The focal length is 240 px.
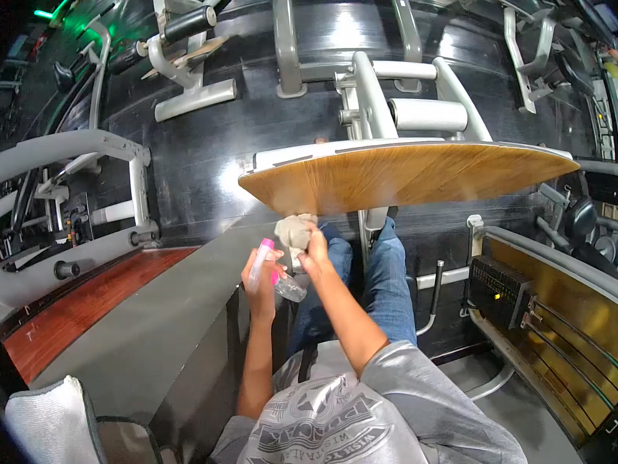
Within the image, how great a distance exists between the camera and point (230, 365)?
0.378 meters

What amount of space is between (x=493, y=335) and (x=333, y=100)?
1557 mm

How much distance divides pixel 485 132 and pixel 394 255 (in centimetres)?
49.2

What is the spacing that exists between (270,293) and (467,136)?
0.453m

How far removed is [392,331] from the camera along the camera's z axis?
47.4 centimetres

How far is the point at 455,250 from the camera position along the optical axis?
116.6 cm

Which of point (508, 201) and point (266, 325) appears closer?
point (266, 325)

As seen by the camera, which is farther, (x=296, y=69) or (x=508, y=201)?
(x=508, y=201)

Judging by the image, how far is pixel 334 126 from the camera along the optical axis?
111.1cm

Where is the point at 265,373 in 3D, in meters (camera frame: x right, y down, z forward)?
(-0.079, 0.246, 0.357)

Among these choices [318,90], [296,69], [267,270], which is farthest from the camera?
[318,90]

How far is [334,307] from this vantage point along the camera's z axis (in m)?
0.407

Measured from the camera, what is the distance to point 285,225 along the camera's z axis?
1.607 feet

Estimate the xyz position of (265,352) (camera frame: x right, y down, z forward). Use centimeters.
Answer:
(-7.6, 20.5, 36.3)

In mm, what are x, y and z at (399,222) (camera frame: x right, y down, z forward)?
(467, -48, 1165)

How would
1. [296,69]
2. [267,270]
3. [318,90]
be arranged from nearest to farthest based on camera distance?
1. [267,270]
2. [296,69]
3. [318,90]

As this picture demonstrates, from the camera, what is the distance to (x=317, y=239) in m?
0.497

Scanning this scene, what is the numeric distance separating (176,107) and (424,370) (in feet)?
4.649

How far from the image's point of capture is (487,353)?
97.3 cm

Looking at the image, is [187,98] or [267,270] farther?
[187,98]

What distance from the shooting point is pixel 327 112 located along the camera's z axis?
108.8 centimetres

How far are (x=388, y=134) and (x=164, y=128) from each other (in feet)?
4.178

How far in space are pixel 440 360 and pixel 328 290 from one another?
138.0 cm
